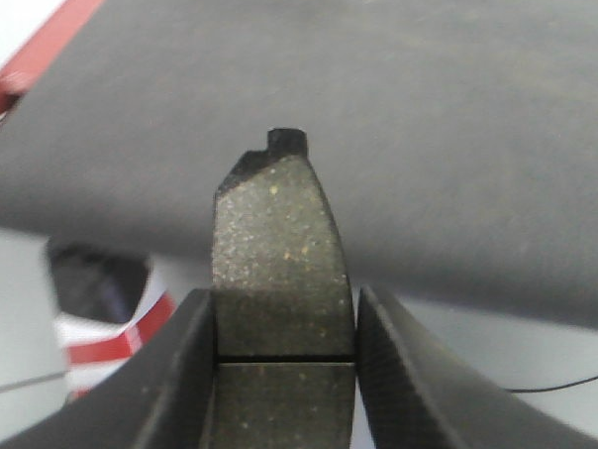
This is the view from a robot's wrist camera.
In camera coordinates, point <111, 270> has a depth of 67cm.
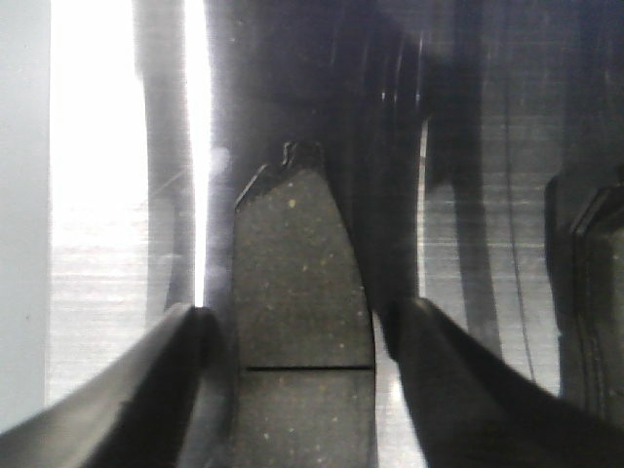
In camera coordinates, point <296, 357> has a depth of 12cm.
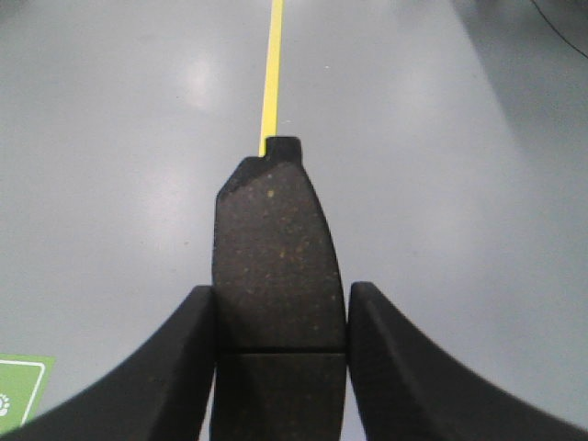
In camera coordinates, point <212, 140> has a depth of 167cm.
